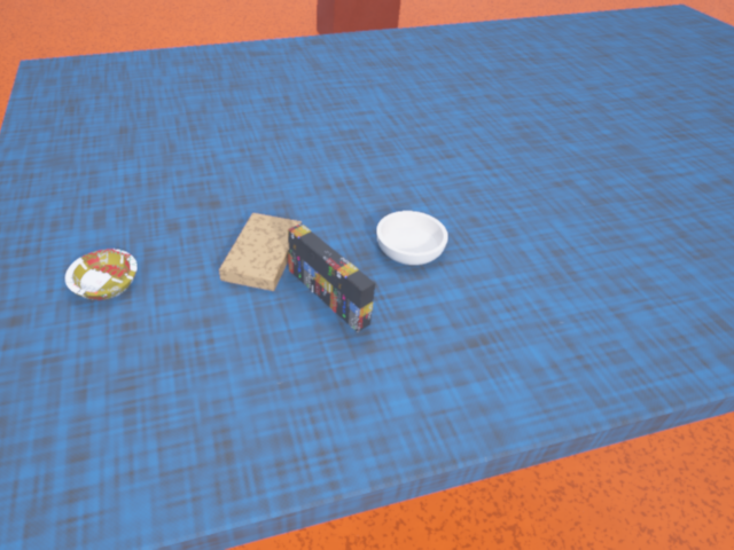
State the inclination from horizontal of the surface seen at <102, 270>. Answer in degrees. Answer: 2
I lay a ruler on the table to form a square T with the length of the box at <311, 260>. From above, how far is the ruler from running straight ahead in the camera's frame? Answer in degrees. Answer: 48
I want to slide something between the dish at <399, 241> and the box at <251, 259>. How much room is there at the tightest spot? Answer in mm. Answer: 68
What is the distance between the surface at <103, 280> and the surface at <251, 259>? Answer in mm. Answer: 122
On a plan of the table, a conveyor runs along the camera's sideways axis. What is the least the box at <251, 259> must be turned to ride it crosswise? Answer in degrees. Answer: 7
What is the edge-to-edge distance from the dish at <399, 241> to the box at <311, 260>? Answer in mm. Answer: 60
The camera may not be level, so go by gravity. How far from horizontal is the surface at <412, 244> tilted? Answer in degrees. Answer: 0
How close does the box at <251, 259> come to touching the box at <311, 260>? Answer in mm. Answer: 4
